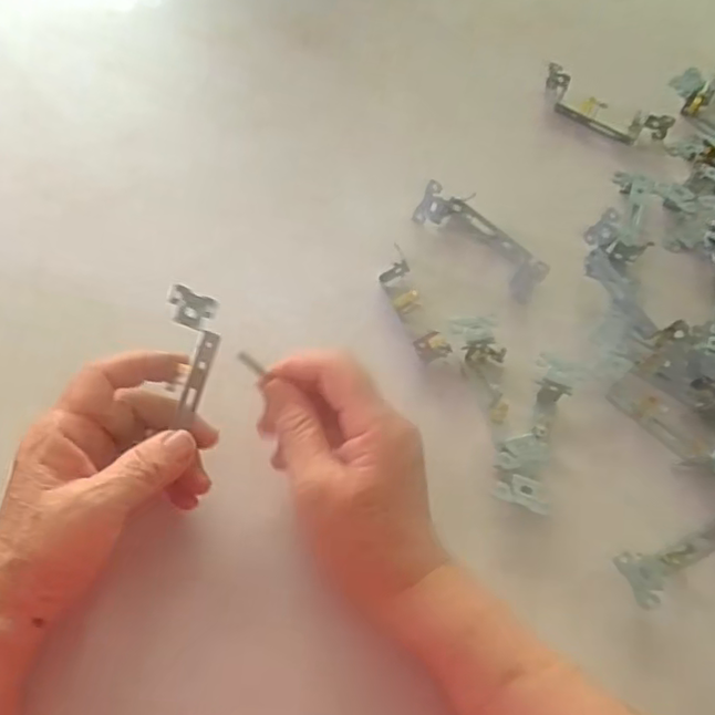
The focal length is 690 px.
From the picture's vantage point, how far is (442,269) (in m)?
0.50

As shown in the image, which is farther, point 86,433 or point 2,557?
point 86,433

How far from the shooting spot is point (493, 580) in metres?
0.38

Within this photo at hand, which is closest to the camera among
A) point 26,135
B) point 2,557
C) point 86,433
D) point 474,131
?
point 2,557

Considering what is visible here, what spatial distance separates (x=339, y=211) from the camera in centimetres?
52.0

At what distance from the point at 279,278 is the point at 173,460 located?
18.5 centimetres

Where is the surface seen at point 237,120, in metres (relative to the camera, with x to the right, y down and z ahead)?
(-0.095, -0.186, 0.551)

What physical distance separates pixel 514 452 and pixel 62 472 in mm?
254

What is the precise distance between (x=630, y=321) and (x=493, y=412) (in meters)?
0.11

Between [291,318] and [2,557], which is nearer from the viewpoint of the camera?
[2,557]

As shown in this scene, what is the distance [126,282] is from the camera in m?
0.47

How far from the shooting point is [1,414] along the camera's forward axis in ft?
1.39

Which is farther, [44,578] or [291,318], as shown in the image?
[291,318]

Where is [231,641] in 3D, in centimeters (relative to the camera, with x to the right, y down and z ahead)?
(-6.8, 15.3, 35.6)

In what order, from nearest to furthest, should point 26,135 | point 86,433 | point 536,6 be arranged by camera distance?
1. point 86,433
2. point 26,135
3. point 536,6

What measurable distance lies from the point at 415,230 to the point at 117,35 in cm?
29.7

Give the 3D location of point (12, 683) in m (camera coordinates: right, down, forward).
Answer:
(-0.162, 0.153, 0.306)

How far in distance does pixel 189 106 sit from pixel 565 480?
15.60 inches

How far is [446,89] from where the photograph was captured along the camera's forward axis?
58.8 cm

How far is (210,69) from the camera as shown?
0.57 metres

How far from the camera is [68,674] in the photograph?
0.34 metres

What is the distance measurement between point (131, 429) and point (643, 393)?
32.9 centimetres

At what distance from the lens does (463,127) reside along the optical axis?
0.57 metres
